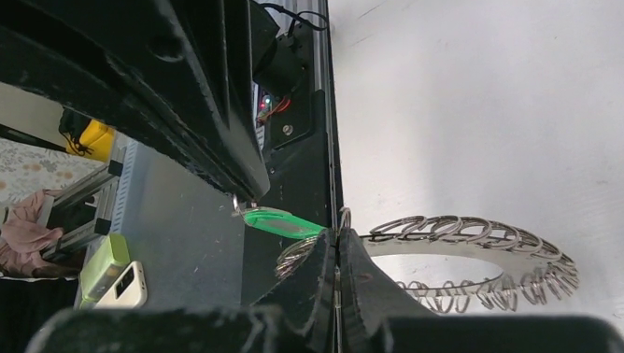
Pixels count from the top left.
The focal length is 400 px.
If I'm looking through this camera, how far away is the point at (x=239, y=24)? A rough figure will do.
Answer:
15 centimetres
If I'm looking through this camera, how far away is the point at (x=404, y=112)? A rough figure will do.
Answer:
42 centimetres
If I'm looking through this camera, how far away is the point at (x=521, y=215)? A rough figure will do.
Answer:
31 centimetres
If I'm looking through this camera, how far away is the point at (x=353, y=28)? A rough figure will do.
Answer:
53 centimetres
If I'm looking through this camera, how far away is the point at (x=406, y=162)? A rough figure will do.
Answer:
40 centimetres
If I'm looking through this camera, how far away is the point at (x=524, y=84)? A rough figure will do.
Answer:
34 centimetres
